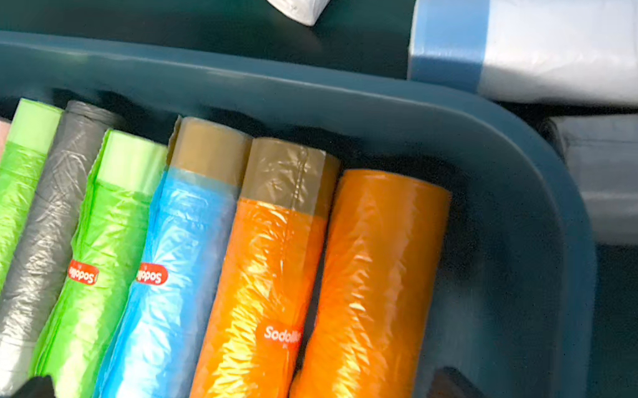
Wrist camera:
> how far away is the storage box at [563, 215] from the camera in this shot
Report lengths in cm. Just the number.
14.9
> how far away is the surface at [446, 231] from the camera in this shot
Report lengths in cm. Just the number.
22.1
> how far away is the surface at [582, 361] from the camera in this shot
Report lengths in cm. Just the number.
14.5
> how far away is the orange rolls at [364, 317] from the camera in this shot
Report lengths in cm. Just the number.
18.4
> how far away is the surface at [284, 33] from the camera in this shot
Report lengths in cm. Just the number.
24.8
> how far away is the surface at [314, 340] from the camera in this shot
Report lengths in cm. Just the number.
19.5
